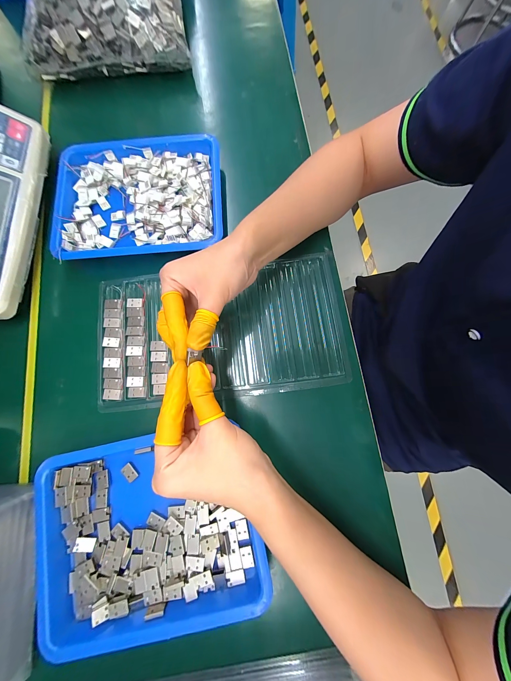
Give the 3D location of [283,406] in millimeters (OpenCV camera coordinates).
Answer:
(32, 77, 269)

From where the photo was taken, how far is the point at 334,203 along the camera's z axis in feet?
0.899

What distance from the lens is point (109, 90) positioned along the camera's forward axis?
0.374 meters

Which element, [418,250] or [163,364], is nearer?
[163,364]

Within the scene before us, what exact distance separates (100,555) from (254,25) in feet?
2.597

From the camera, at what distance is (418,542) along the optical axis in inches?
41.07

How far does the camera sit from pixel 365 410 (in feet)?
0.869

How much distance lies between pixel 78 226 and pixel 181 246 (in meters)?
0.153

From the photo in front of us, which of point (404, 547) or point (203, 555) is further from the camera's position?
point (404, 547)

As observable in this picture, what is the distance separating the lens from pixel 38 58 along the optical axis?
330 mm

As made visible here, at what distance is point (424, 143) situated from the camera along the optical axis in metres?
0.210

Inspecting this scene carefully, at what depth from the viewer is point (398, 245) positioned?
1.007m

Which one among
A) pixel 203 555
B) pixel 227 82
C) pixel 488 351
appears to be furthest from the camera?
pixel 227 82

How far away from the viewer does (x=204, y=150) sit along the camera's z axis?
322 millimetres

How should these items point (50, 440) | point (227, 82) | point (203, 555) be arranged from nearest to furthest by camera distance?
point (203, 555) → point (50, 440) → point (227, 82)

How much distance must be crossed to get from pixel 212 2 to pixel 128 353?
0.638 m

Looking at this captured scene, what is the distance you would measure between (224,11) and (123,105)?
0.243m

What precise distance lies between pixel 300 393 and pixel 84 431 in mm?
251

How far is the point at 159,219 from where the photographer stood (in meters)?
0.302

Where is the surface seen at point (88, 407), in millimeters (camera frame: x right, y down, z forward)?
(-195, 78, 271)

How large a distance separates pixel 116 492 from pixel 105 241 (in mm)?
304

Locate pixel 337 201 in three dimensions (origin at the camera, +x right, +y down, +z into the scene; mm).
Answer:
(98, -166, 276)

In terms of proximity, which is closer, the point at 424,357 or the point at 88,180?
the point at 424,357
